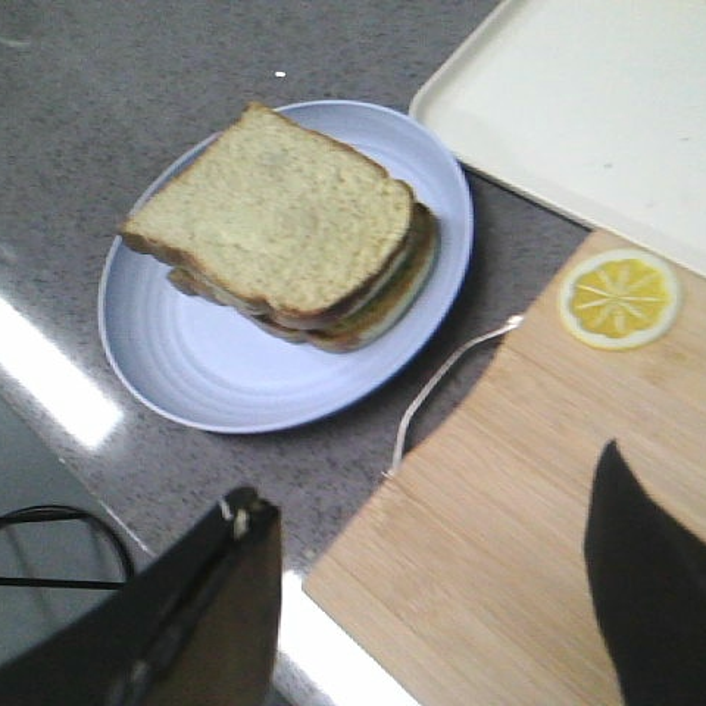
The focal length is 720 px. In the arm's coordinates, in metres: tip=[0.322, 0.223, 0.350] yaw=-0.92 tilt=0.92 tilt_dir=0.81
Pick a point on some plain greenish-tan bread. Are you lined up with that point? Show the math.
Plain greenish-tan bread: at (286, 221)
Going straight down, the gripper lands at: (548, 682)
Error right in the image ≈ -0.109 m
Error up in the image ≈ 0.220 m
Image right, in the arm's axes = (cos(yaw), sin(yaw)) = (cos(-0.92), sin(-0.92)) = (0.606, -0.796)
Image up, in the arm's axes = (-sin(yaw), cos(yaw)) = (0.796, 0.606)
Move = error right × image right + error up × image up = -0.109 × (0.606, -0.796) + 0.220 × (0.796, 0.606) = (0.109, 0.220) m
Target = tip + move = (0.322, 0.223) + (0.109, 0.220) = (0.431, 0.443) m
Distance to move = √(0.109² + 0.220²) = 0.246 m
Lined up (within 0.02 m)? 0.246 ≥ 0.02, so no
